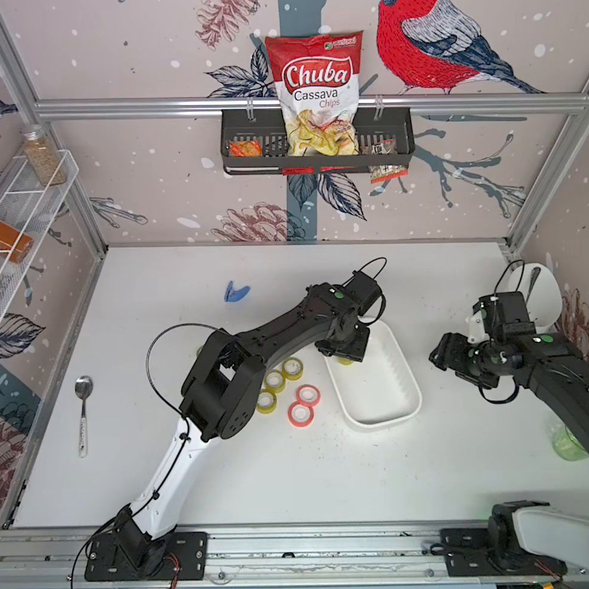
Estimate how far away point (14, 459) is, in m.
0.890
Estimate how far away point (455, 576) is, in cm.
73.4
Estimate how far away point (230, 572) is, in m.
0.739
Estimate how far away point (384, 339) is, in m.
0.975
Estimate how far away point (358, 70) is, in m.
0.836
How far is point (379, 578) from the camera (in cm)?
72.7
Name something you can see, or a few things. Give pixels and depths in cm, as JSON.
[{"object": "blue tape cutter", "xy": [232, 295], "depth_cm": 109.5}, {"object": "green plastic cup", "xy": [565, 446], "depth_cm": 82.8}, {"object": "Chuba cassava chips bag", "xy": [315, 77], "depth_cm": 81.9}, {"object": "metal spoon", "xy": [84, 383], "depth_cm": 94.3}, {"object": "white storage box", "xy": [382, 388], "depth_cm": 94.1}, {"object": "orange sauce bottle", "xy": [2, 240], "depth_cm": 72.6}]
